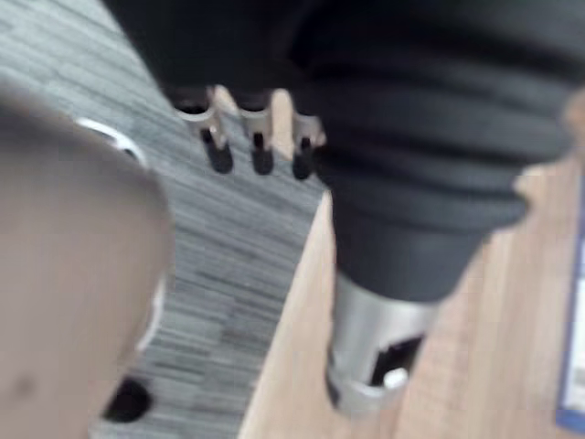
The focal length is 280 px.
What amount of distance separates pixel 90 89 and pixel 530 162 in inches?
26.93

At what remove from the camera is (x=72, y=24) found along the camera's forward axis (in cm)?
51.5

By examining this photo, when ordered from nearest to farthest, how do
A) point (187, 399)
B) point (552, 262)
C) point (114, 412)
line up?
point (552, 262) < point (114, 412) < point (187, 399)

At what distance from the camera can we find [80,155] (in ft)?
0.246

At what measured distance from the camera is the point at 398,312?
66 millimetres

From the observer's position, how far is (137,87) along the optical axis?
550 mm

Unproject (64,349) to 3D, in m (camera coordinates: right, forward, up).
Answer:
(-0.064, 0.075, -0.034)

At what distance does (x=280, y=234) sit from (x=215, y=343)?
0.267m

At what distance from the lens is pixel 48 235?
0.066m

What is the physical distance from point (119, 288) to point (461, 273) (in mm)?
96

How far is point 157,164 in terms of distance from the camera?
1.811 feet

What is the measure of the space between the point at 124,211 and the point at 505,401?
1.021 ft

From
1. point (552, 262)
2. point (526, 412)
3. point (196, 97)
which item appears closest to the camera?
point (196, 97)

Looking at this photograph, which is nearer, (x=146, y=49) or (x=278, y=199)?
(x=146, y=49)

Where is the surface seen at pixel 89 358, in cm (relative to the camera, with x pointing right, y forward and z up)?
(-6.4, 8.3, -4.0)

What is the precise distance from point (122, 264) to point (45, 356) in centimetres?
2.9

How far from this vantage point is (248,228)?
0.613m

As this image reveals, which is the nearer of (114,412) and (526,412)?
(526,412)

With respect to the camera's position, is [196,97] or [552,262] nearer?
[196,97]

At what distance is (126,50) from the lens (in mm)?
547

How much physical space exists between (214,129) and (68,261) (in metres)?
0.084

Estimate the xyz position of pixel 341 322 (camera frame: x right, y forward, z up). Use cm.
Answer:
(1.2, 7.7, -2.7)

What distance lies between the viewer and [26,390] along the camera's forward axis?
0.066 m
